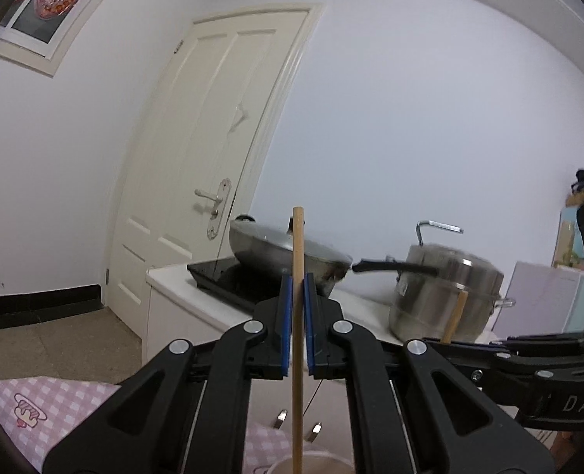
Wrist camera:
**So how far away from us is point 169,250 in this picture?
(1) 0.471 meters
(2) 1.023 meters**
2

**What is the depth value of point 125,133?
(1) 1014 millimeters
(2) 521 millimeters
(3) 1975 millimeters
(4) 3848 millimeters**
1

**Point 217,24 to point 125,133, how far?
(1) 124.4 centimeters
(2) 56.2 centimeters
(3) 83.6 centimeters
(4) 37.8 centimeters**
3

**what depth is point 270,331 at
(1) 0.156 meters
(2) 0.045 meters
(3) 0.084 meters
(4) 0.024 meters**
3

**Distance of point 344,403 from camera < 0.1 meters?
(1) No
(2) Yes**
1

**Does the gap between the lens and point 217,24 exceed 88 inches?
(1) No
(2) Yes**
1

